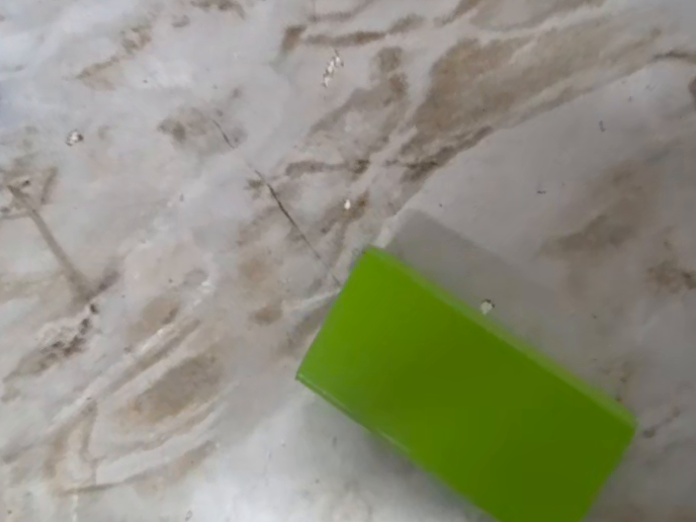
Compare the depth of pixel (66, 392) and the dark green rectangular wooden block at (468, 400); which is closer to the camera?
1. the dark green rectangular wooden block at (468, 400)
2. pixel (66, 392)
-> 1
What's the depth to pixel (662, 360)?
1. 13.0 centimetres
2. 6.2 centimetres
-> 1
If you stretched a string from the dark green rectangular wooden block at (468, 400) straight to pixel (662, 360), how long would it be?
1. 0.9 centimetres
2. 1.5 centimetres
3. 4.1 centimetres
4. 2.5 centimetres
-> 3
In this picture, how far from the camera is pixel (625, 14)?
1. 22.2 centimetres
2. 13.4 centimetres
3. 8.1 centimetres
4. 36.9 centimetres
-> 2
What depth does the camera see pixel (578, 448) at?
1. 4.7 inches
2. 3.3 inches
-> 1
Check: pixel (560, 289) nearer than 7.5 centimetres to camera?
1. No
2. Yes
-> 1
